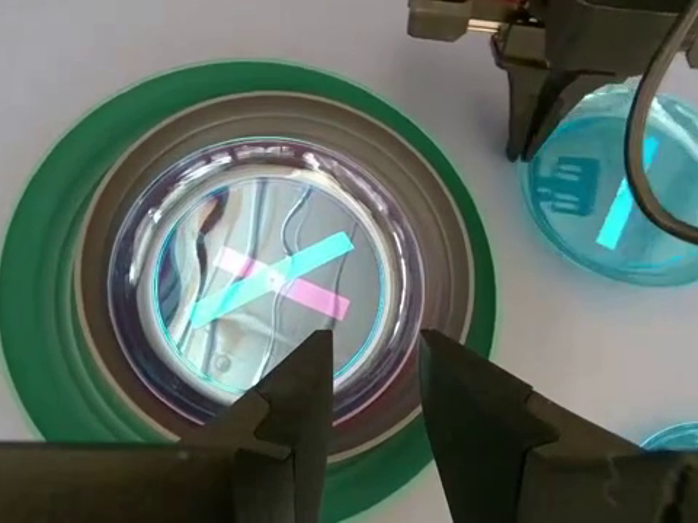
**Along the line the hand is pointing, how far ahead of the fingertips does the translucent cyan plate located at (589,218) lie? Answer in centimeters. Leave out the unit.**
21.9

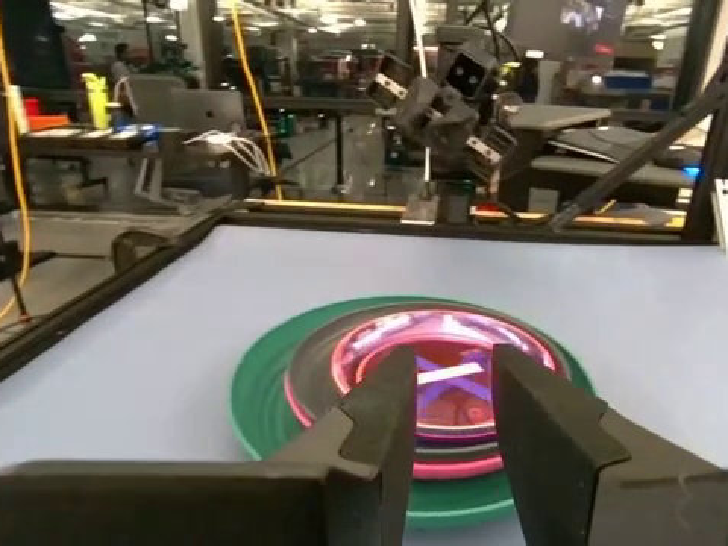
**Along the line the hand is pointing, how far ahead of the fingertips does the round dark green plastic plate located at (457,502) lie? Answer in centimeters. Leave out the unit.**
9.6

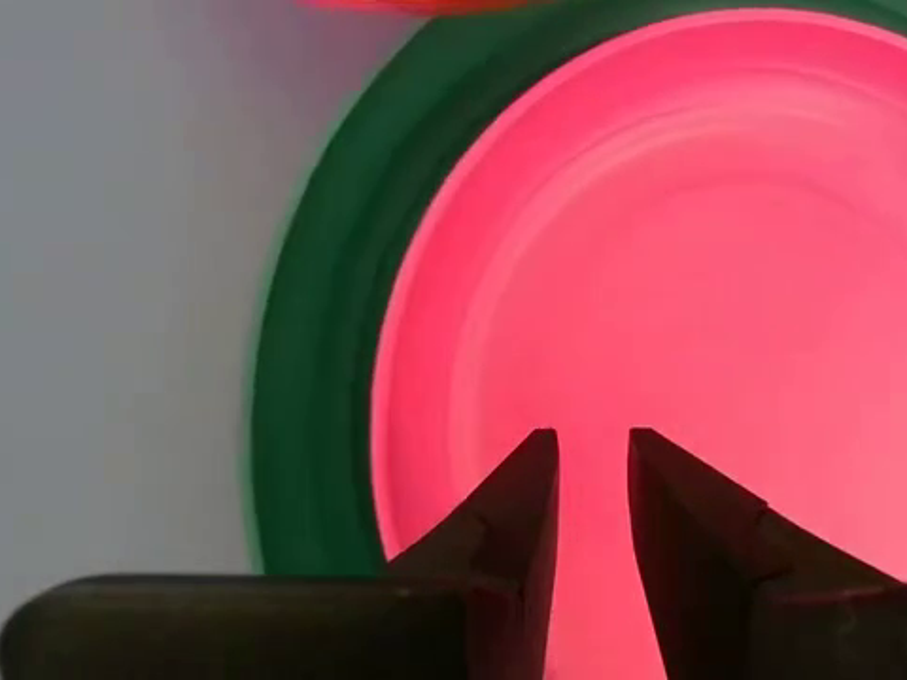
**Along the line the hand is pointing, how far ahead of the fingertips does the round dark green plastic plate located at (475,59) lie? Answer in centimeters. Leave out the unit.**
5.8

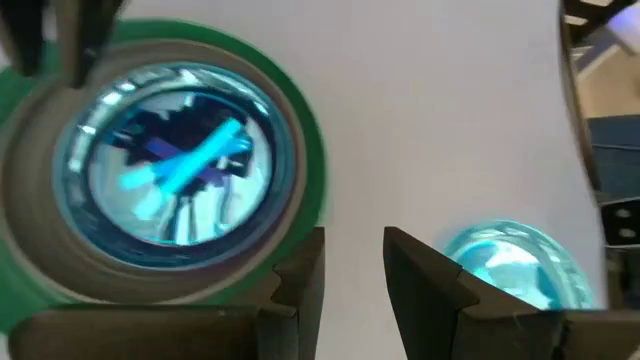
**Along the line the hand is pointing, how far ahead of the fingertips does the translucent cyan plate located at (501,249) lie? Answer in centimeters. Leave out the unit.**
15.9

